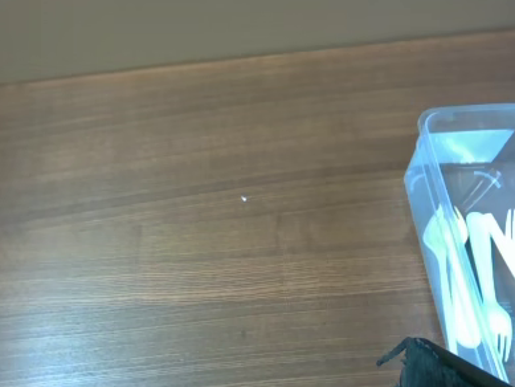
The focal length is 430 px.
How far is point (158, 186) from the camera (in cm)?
55.9
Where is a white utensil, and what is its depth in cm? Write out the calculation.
Position in the image: (499, 325)
Endpoints: (472, 212), (506, 359)
Span in pixels = √((506 − 472)² + (359 − 212)²) = 151 px
Real span ≈ 15.6 cm
Distance from the camera = focal length × real span / span in pixels = 430 × 15.6 / 151 = 44.4 cm
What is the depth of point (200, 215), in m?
0.529
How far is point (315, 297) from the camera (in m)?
0.459
